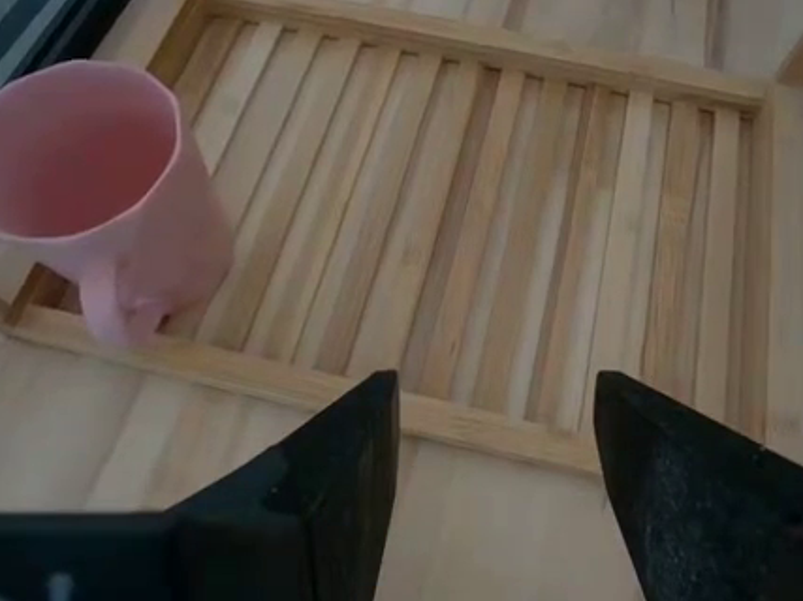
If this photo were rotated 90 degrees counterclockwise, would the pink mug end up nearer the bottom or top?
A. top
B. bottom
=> B
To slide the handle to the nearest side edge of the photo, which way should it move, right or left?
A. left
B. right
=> A
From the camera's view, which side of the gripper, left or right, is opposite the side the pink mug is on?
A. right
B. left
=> A
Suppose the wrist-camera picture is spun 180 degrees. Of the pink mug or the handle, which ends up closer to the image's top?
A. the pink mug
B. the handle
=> B
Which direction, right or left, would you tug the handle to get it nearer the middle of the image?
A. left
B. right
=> B
